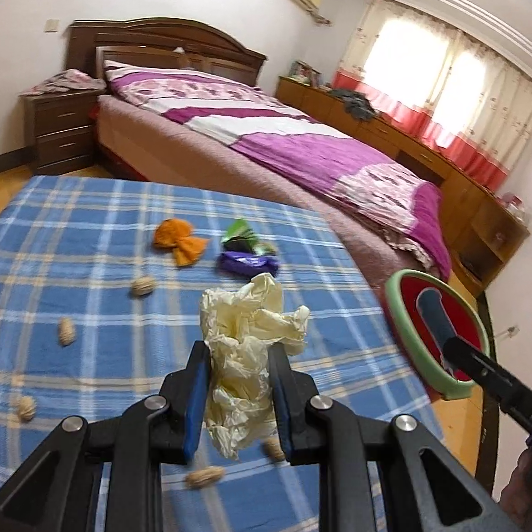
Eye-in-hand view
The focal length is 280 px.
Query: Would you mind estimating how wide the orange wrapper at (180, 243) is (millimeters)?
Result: 42
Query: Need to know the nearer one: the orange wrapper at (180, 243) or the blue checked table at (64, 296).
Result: blue checked table
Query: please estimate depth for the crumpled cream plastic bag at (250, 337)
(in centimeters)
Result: 11.9
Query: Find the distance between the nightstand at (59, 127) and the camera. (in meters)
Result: 1.164
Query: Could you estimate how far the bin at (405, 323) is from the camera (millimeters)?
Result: 333
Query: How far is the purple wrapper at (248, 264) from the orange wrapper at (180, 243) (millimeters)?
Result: 87
